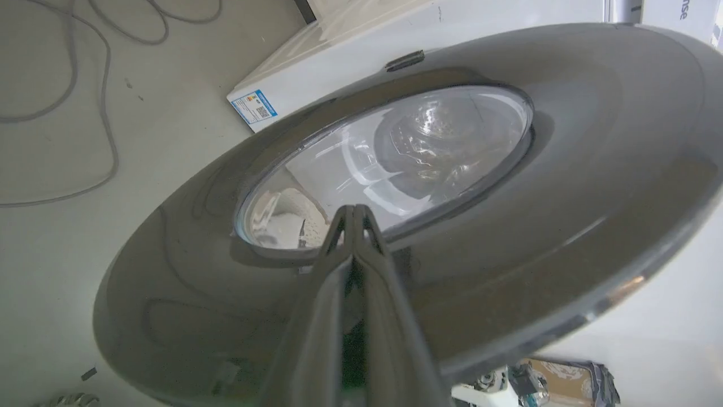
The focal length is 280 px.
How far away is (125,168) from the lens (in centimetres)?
50.1

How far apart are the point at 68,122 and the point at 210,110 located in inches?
10.33

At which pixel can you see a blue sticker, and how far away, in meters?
[254, 105], 0.659 meters

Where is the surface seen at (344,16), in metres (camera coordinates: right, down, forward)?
(-0.032, -0.397, 0.596)

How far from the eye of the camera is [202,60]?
63.1 cm

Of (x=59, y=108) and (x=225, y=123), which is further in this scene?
(x=225, y=123)

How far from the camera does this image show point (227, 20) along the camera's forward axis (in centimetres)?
68.7

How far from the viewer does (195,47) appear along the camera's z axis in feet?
2.027

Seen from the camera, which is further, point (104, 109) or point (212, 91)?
point (212, 91)

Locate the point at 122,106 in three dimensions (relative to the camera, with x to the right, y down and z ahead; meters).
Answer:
(-0.445, -0.170, 0.501)

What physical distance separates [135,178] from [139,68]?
0.219 m

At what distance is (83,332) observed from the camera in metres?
0.437

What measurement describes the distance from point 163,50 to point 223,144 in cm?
22.7

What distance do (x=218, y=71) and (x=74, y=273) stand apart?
50.7 centimetres

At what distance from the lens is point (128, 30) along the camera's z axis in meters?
0.510

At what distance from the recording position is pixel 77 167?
0.442 m

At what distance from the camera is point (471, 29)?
402 mm
